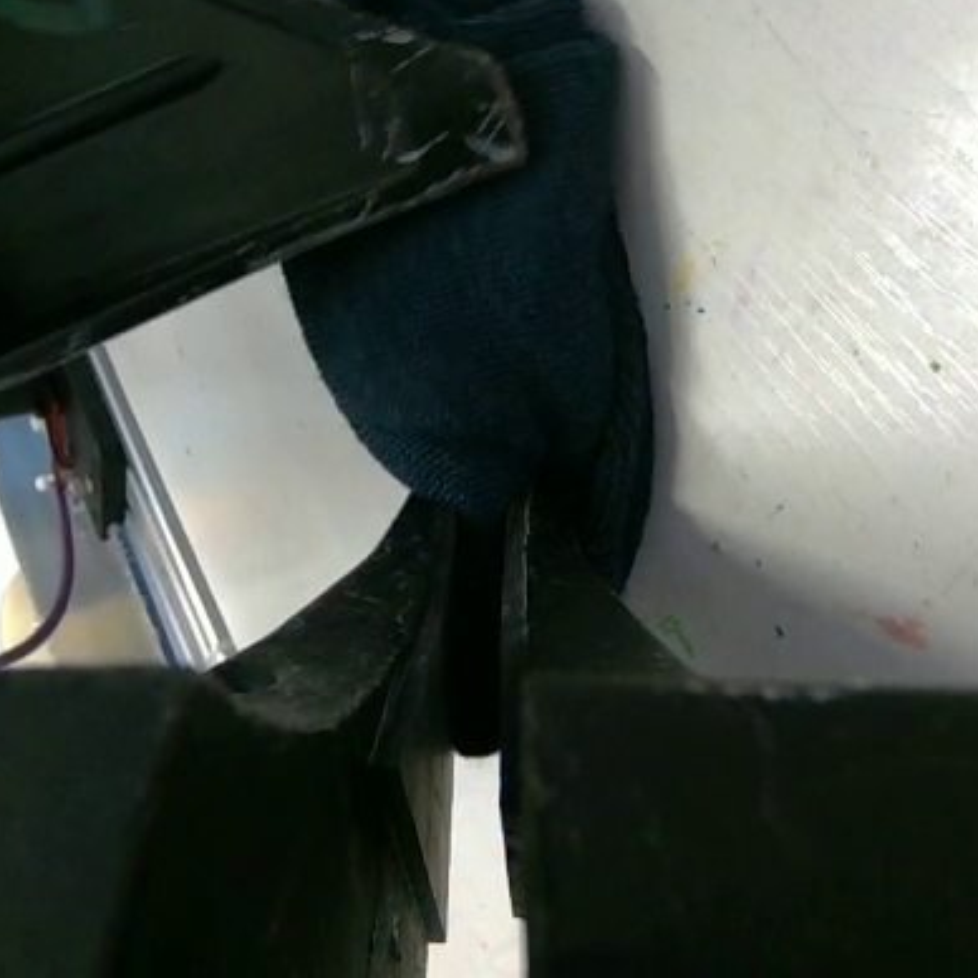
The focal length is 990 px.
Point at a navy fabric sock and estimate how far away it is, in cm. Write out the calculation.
Location: (472, 323)
Edge pixels: (285, 268), (621, 238)
Apparent size = sqrt((621 - 285)^2 + (268 - 238)^2) = 337 px
True size ≈ 4.6 cm
Depth = focal length * true size / apparent size = 990 * 4.6 / 337 = 13.5 cm
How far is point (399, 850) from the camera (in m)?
0.068
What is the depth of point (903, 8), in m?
0.090
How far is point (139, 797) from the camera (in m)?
0.032
